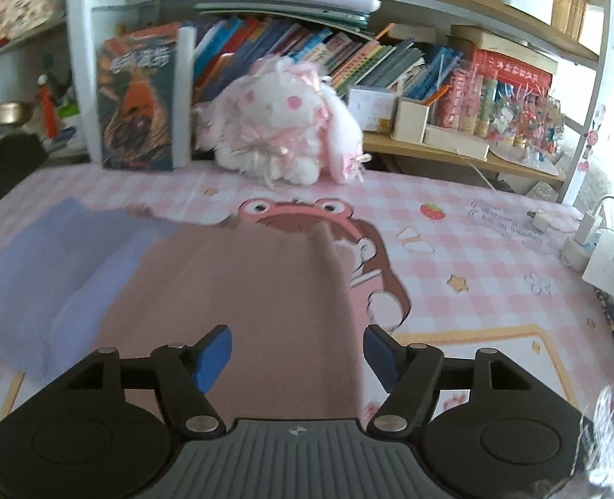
the spot at pixel (149, 366) distance from viewpoint ... 78 mm
the desk at (499, 278) range from camera ... 326 mm
the spot at pixel (187, 386) camera depth ... 68 mm
